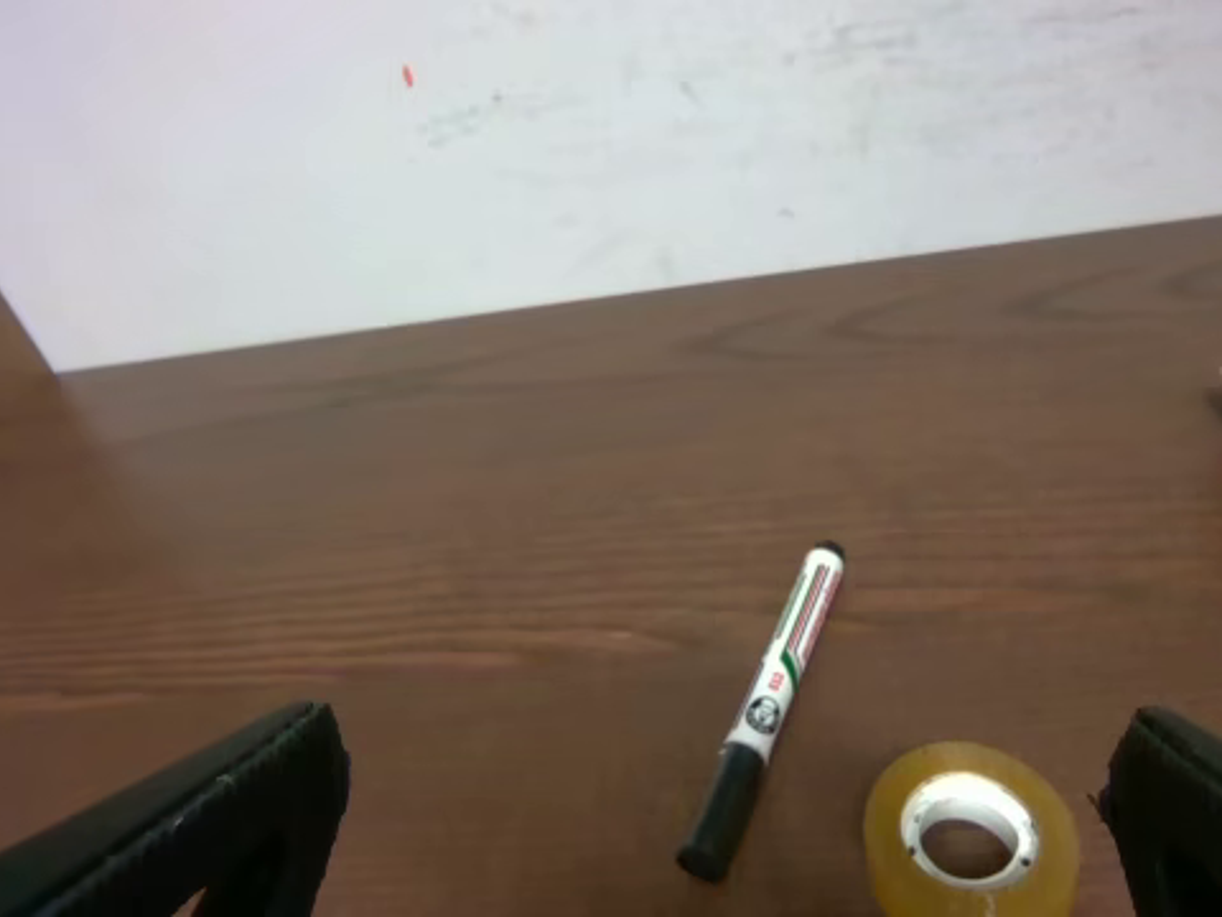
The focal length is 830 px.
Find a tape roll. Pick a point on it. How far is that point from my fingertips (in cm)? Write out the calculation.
Where the fingertips would meet: pixel (709, 753), depth ≈ 9.5 cm
Tape roll: pixel (953, 780), depth ≈ 23.2 cm
Ahead = object depth − fingertip depth = 23.2 − 9.5 = 13.7 cm
Right of the fingertips ≈ 6.7 cm
Down from the fingertips ≈ 5.7 cm
Distance = √(ahead² + right² + down²) = √(13.7² + 6.7² + 5.7²) = 16.3 cm
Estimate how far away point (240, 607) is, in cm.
37.5
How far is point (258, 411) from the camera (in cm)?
54.4
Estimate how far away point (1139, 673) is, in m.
0.28
